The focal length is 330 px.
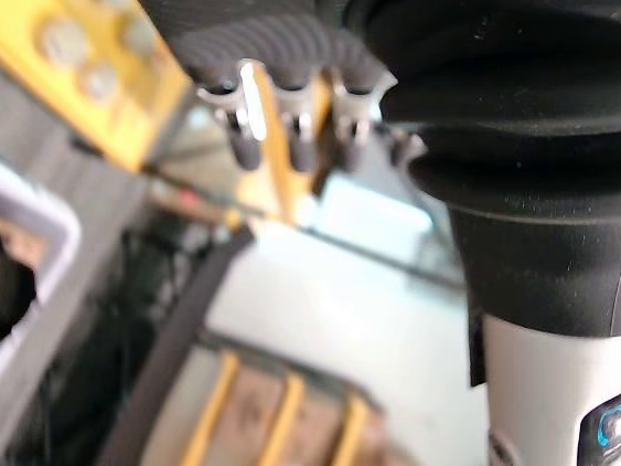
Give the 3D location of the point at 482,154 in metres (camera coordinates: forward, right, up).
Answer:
(0.061, 0.031, 0.014)

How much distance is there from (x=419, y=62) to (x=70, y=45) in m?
0.804

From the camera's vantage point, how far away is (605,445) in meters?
0.083

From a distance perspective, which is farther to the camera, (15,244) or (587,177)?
(15,244)

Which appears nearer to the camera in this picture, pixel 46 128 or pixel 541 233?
pixel 541 233

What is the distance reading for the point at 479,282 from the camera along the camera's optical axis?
78mm

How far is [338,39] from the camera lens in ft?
0.261

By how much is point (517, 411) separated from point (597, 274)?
4.1 centimetres

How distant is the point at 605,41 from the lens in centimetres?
4.5

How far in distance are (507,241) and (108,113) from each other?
95.6cm

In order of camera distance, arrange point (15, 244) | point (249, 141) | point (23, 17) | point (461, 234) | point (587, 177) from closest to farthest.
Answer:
point (587, 177) → point (461, 234) → point (249, 141) → point (15, 244) → point (23, 17)

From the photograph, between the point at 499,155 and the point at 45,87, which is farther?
the point at 45,87

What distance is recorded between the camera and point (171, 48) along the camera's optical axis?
92 mm

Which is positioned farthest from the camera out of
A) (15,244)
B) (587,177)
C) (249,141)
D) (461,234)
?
(15,244)

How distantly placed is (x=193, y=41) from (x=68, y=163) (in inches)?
46.89

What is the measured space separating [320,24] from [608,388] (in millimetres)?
100

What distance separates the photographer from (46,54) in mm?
600

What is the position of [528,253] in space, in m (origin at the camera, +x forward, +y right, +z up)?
(0.067, 0.043, -0.004)

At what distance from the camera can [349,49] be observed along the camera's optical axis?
0.275ft

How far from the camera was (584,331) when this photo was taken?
0.068 m

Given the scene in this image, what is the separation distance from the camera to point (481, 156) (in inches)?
2.42

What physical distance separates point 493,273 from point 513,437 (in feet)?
0.153

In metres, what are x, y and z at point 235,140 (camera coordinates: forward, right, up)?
(0.149, -0.033, 0.041)
